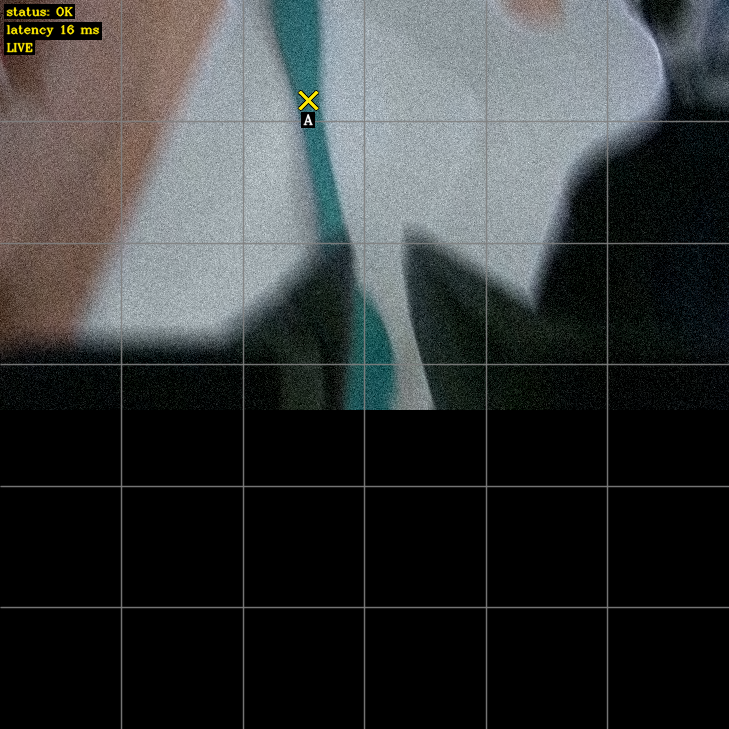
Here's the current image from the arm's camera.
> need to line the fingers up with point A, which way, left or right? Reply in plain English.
The answer is left.
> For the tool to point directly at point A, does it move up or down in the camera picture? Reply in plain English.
Direction: up.
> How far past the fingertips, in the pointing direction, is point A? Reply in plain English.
Approx. 8 cm.
